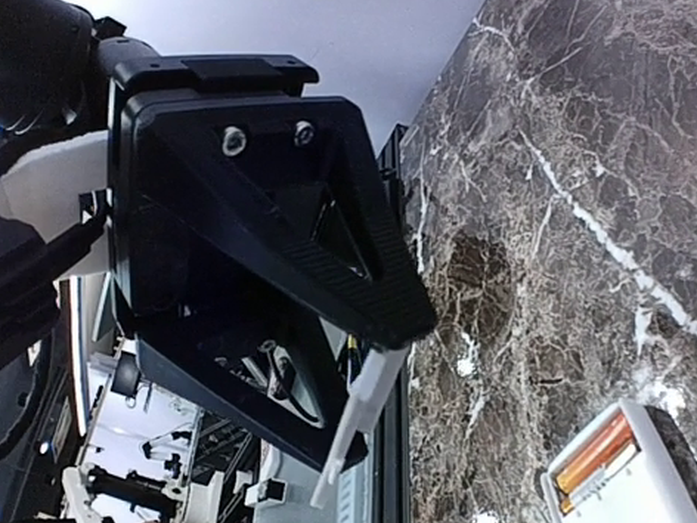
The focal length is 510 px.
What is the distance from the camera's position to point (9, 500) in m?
3.306

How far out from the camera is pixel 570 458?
0.585ft

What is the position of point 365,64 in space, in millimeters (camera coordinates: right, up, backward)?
(20, 250, -609)

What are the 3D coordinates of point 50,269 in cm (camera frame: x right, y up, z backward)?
(-8.0, -0.1, -12.1)

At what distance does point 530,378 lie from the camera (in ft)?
0.793

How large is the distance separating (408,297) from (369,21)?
0.550 meters

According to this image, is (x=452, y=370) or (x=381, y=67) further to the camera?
(x=381, y=67)

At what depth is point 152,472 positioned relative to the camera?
10.918 feet

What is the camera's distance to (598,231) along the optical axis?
228mm

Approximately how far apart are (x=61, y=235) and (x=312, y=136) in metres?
0.076

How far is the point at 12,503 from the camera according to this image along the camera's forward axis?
3.313 metres

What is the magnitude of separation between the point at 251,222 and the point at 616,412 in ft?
0.487

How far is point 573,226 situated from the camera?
249mm

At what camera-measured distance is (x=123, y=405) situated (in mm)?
3291

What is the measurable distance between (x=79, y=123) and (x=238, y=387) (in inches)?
4.63

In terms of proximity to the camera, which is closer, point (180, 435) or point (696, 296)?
point (696, 296)

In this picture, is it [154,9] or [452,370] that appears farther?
[154,9]

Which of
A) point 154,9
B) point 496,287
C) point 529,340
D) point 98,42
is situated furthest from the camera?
point 154,9

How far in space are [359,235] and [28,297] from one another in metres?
0.089

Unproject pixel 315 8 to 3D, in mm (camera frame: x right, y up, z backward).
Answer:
(-42, 307, -563)

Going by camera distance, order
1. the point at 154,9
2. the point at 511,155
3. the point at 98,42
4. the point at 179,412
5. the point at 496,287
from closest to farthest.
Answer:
the point at 98,42, the point at 496,287, the point at 511,155, the point at 154,9, the point at 179,412

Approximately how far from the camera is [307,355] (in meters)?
0.162

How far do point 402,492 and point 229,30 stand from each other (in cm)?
55.7
